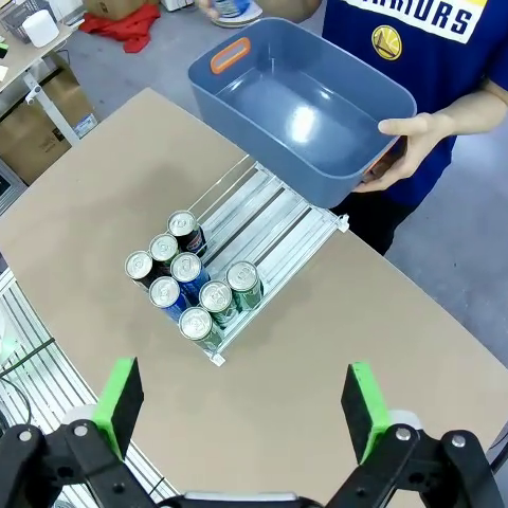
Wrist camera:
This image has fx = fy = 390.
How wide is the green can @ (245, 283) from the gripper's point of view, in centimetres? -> 4.4cm
